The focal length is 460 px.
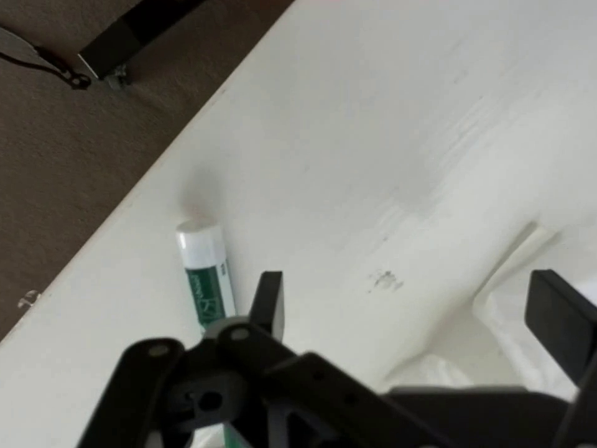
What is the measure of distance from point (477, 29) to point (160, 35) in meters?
1.169

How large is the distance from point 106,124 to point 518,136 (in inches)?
49.01

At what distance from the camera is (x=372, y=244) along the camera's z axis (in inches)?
8.30

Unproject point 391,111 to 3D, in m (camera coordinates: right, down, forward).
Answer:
(0.040, -0.048, 0.192)

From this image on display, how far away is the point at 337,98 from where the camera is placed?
0.620 feet

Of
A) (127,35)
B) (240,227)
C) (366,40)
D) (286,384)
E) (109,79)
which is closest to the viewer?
(286,384)

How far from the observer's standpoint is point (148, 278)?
21.0 centimetres

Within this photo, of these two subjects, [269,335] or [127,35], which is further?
[127,35]

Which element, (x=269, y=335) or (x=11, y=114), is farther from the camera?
(x=11, y=114)

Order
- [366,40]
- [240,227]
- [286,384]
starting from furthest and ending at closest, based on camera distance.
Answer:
[240,227] > [366,40] > [286,384]

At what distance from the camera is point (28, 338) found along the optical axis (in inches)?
8.53

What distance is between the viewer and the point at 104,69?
112.6cm

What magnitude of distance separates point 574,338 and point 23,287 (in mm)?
1567

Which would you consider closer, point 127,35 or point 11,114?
point 127,35

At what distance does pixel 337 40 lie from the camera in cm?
18.1

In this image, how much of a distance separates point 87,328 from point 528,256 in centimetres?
21.2

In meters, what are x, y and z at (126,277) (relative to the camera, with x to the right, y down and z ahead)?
(-0.077, 0.024, 0.209)

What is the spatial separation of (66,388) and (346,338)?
0.137 m

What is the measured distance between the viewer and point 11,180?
50.89 inches

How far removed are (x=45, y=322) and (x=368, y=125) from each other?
170 millimetres

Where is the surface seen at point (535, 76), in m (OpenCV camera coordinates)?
(0.101, -0.063, 0.190)

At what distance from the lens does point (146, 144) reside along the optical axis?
1.283 metres

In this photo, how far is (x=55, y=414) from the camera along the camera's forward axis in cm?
23.0
